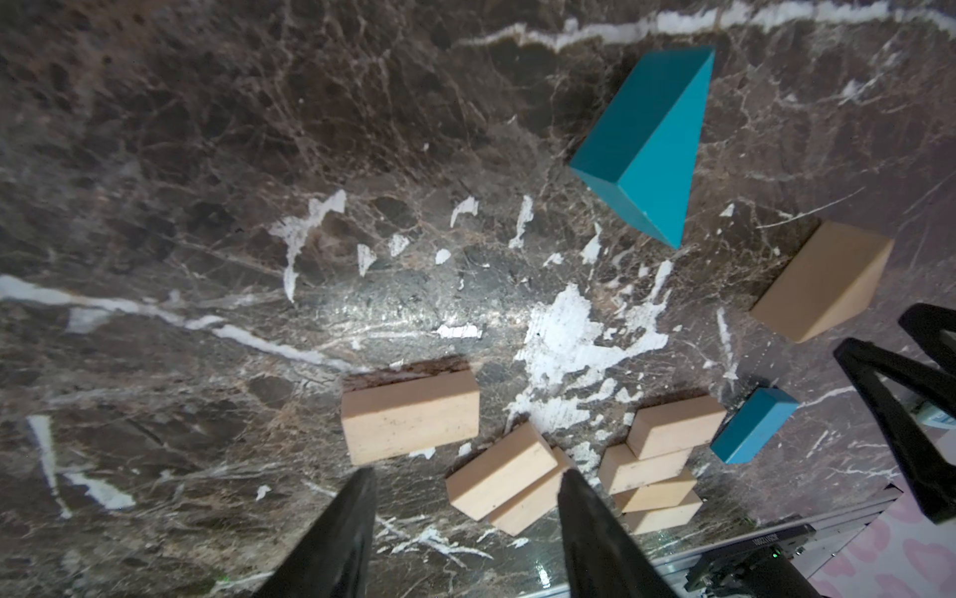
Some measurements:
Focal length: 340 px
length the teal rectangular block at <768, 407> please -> I'd put the teal rectangular block at <768, 407> at 0.063 metres.
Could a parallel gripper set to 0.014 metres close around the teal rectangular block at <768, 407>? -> no
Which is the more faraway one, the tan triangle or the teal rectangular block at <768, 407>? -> The teal rectangular block is the more distant one.
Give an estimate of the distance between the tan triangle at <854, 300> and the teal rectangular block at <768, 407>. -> The distance is about 0.098 metres.
